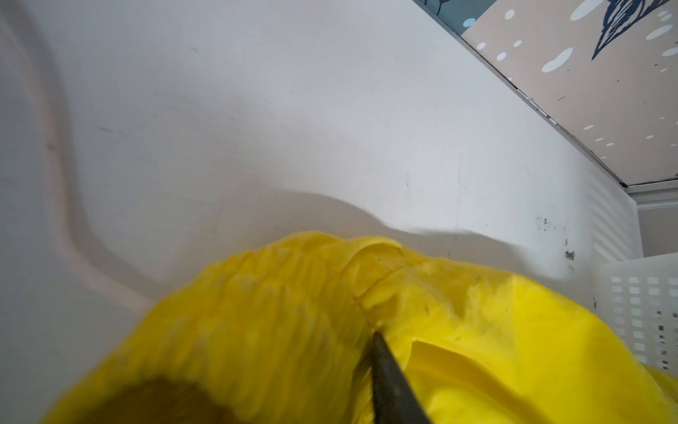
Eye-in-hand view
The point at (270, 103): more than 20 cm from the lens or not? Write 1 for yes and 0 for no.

0

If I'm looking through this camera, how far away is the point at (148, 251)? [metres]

Roughly 0.084 m from the viewpoint.

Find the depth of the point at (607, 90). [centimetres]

About 29.3 cm.

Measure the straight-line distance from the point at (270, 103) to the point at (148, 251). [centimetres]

It comes to 7.5 cm.

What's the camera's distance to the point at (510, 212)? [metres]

I'd estimate 0.213 m.

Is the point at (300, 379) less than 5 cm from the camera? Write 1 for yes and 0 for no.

0

